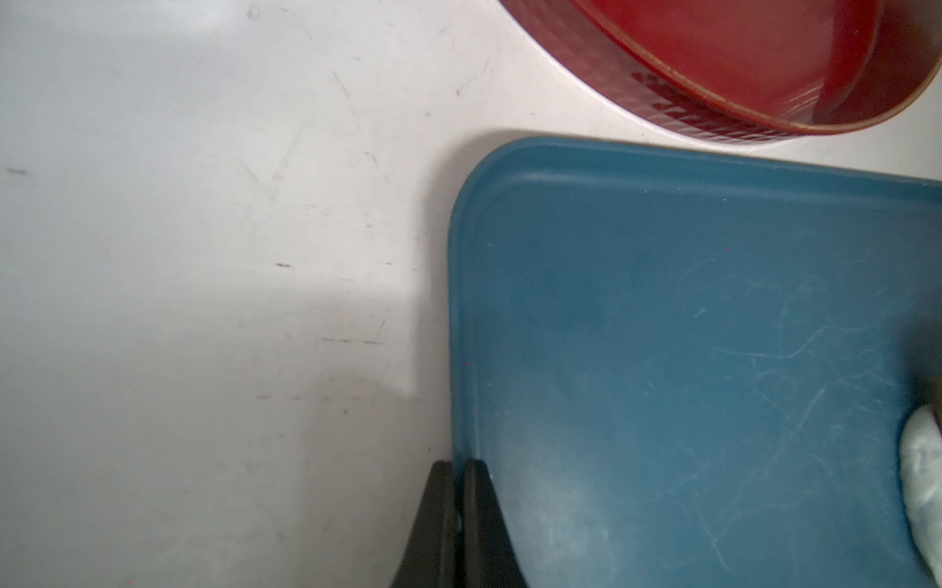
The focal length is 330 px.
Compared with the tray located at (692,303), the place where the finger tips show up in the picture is lower.
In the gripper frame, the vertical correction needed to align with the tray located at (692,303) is 2.9 centimetres up.
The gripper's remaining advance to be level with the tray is 4.3 centimetres.
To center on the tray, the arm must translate right.
